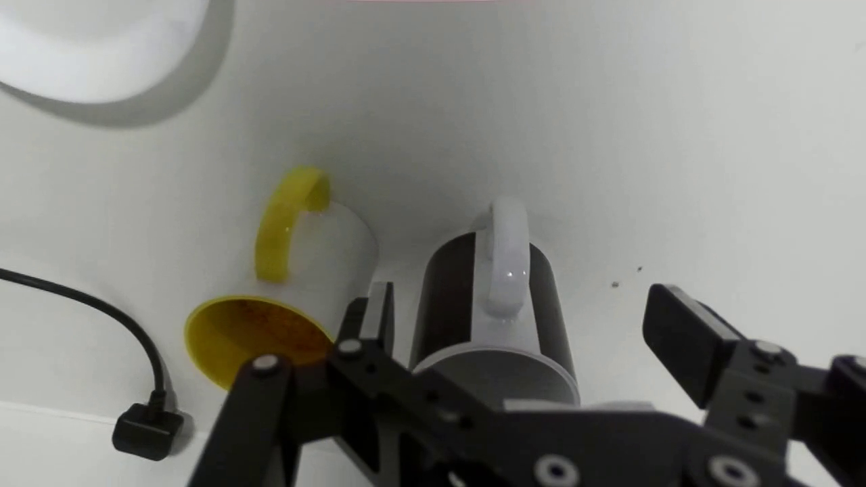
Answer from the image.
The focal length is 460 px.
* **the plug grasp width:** 1.8 inches
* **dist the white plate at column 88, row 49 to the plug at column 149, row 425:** 12.0 inches
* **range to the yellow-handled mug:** 10.7 inches
